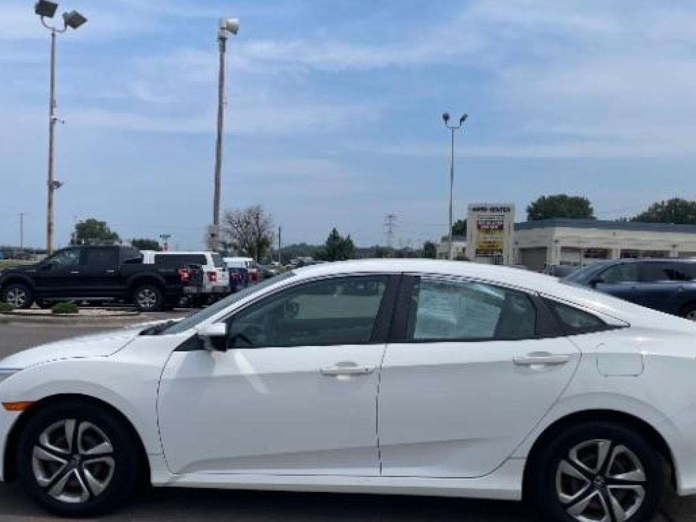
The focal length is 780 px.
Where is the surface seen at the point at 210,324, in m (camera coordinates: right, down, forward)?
(-0.81, 0.38, 4.67)

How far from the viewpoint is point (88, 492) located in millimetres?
4700

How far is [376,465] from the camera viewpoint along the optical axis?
4504 mm

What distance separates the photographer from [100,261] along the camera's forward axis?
867 inches

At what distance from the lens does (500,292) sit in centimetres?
471

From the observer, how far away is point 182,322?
5133 mm

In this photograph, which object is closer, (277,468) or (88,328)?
(277,468)

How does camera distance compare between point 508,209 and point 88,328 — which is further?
point 508,209

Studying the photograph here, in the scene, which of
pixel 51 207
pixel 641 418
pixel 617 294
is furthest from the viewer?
pixel 51 207

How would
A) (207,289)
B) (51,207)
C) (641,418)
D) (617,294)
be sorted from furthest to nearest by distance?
(51,207) → (207,289) → (617,294) → (641,418)

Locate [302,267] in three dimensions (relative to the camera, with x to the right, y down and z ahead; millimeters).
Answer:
(-311, 42, 5329)

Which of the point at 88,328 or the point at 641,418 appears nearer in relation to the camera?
the point at 641,418

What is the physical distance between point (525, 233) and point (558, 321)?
227 ft

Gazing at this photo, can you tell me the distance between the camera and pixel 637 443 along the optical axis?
433 cm

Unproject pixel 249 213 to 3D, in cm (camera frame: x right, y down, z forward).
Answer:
(-970, -465, 7757)

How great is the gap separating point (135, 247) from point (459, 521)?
20.3 meters

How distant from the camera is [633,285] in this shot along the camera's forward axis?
1648cm

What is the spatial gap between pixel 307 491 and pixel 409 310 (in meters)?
1.21

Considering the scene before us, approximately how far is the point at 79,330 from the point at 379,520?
42.6ft

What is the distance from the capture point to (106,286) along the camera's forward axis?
21.9m

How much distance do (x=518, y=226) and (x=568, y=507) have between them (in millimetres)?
72757

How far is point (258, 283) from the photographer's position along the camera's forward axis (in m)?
5.19

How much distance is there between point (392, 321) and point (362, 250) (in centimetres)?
5026
